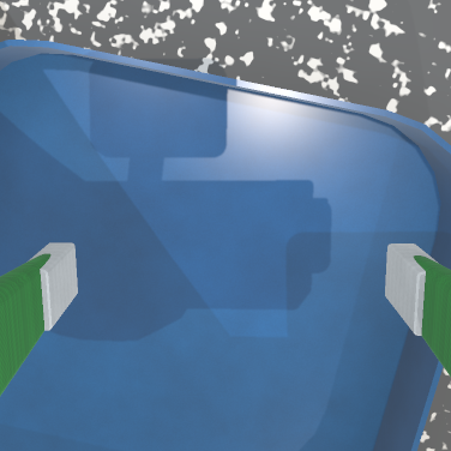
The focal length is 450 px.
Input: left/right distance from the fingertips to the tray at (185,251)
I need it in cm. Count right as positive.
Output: -2.3
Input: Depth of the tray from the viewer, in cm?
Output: 24.1
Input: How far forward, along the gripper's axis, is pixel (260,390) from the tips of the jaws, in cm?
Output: 9.0
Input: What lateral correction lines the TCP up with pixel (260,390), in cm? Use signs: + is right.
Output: 1.9
